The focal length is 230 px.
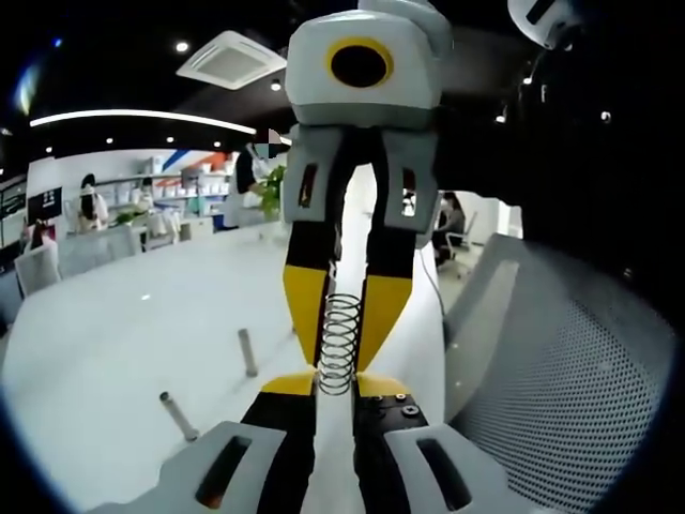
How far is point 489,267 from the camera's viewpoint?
27.7 centimetres

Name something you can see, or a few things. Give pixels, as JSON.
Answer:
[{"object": "white table", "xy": [106, 352]}, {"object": "mesh chair", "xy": [556, 374]}]

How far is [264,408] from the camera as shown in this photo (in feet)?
0.223

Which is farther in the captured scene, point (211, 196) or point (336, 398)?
point (211, 196)

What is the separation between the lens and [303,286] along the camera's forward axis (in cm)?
10.0

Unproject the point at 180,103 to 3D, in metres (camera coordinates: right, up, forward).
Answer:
(-2.565, 2.609, 2.225)

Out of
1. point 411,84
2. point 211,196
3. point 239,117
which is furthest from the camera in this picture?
point 211,196

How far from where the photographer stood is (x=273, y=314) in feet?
1.187

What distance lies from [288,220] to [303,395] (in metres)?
0.080

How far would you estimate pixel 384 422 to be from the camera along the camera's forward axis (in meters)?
0.064

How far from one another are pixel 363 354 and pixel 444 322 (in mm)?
304

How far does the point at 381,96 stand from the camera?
0.277ft

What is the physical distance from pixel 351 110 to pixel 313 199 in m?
0.052

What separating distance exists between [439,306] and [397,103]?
380mm

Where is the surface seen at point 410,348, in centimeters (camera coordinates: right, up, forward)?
(9.4, -11.1, 27.9)

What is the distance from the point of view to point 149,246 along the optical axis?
190.0 cm

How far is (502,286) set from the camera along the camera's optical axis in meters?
0.235

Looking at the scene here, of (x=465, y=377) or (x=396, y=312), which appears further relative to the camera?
(x=465, y=377)
